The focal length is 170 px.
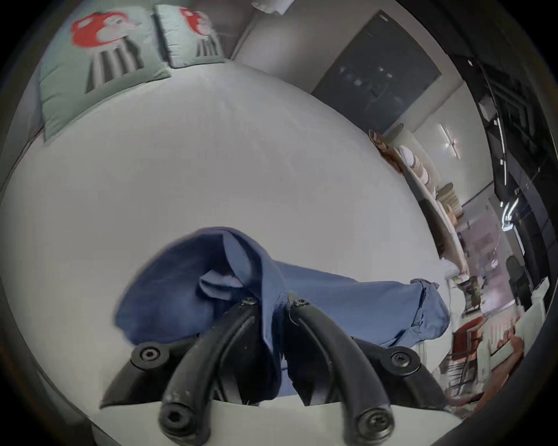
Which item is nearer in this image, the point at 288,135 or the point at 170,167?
the point at 170,167

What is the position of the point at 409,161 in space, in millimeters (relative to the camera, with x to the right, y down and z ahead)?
(2120, -1007, 2036)

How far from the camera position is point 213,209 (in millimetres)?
178

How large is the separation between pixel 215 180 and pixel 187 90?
1.104 ft

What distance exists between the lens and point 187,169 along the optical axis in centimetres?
18.9

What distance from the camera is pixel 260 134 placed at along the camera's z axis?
30.3cm

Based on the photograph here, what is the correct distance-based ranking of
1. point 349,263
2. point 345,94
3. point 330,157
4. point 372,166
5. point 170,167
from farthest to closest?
1. point 345,94
2. point 372,166
3. point 330,157
4. point 349,263
5. point 170,167

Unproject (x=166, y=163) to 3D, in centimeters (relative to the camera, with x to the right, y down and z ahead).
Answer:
(-15.0, -7.9, 17.8)

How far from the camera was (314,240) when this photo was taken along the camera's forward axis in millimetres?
222

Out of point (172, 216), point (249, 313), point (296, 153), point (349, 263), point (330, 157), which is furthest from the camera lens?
point (330, 157)

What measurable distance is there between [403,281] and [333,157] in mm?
355

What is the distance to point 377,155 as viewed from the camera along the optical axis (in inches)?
31.03

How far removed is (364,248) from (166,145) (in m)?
0.37

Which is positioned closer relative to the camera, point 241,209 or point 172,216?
point 172,216

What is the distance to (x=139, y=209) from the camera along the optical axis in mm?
138

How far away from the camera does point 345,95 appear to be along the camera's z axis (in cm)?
195.1

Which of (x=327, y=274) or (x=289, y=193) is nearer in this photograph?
(x=327, y=274)

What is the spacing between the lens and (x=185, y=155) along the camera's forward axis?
19.7cm

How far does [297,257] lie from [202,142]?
0.22 m

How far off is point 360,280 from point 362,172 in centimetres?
37.1

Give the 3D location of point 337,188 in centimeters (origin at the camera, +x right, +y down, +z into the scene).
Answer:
(12.2, -7.1, 32.8)

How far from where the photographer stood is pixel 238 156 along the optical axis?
24.0 cm

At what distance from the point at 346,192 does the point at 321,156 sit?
0.361ft
